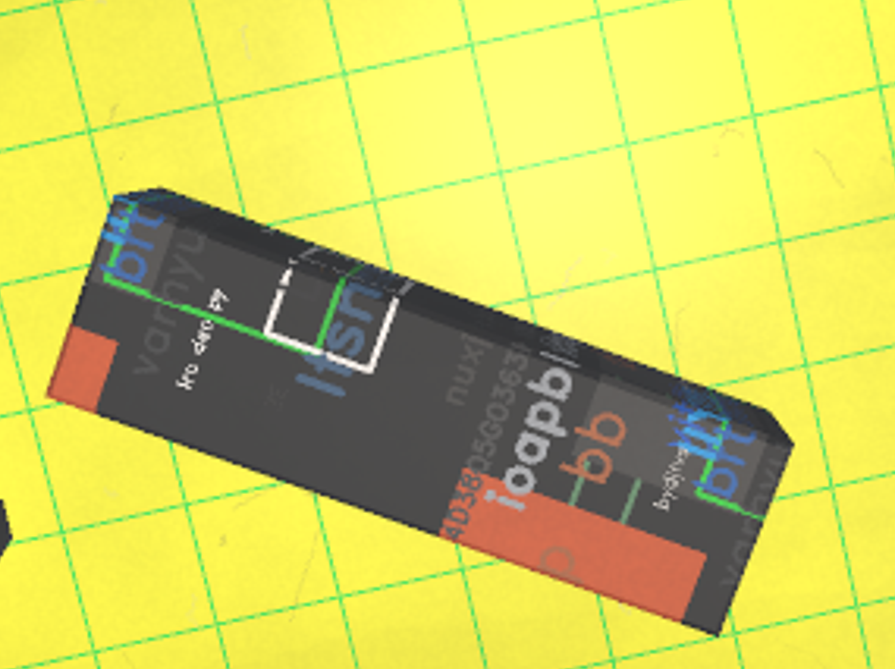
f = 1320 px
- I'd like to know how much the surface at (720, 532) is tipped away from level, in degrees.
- 0 degrees.
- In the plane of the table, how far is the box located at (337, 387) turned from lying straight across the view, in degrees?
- 20 degrees.
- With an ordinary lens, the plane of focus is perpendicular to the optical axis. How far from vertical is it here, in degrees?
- 80 degrees.
